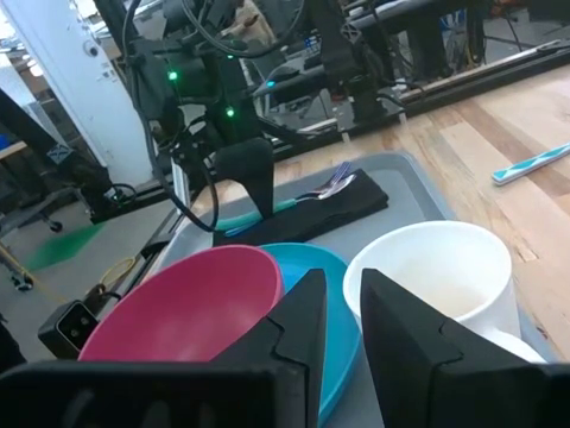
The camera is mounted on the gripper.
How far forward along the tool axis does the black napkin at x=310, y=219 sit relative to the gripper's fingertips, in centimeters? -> 35.5
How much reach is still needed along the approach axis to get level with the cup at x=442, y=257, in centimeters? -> 11.8
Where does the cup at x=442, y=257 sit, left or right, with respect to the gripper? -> right
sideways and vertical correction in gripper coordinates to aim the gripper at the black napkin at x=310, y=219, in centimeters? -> left by 0.4, down by 11.9
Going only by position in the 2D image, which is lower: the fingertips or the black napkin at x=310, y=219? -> the fingertips
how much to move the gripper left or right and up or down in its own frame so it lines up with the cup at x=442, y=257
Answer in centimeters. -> right by 7.4, down by 5.2
